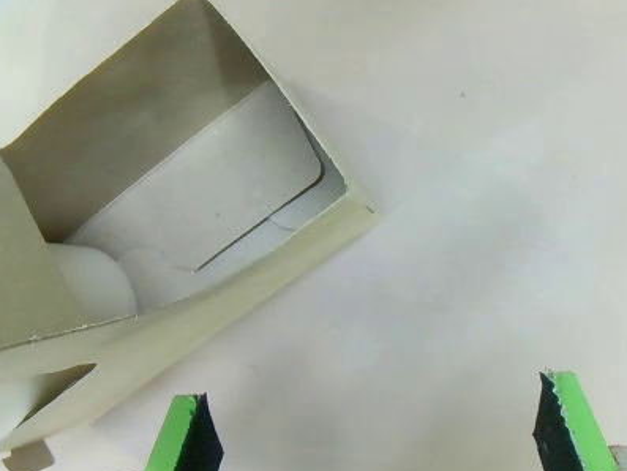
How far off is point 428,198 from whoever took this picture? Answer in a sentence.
In this image, the depth of point 428,198 is roughly 23.8 cm.
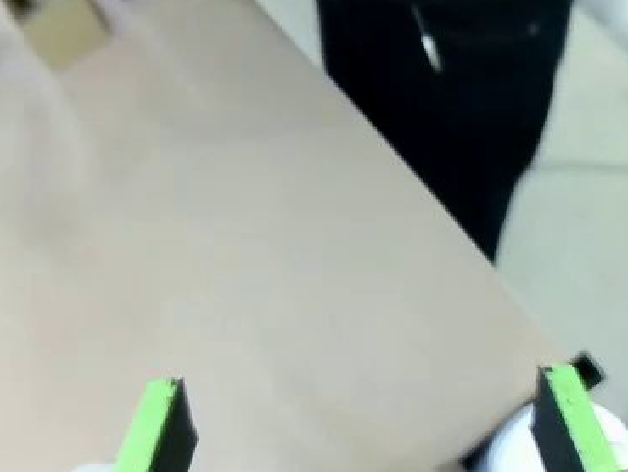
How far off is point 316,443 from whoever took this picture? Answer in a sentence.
In this image, the depth of point 316,443 is roughly 49.3 cm.
